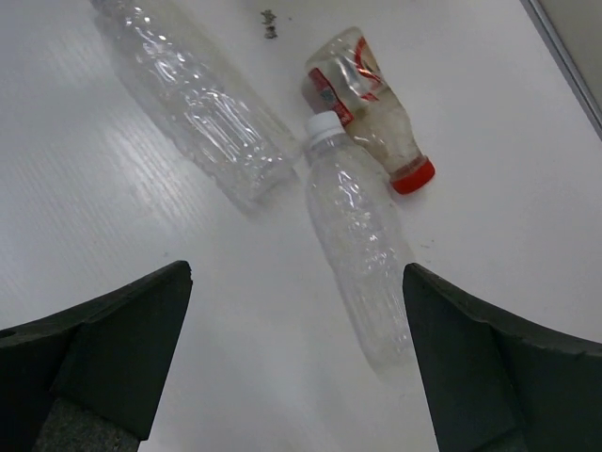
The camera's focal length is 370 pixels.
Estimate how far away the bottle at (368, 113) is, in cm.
31.6
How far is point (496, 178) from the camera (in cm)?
40.2
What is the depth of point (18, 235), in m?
0.27
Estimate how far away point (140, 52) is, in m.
0.31
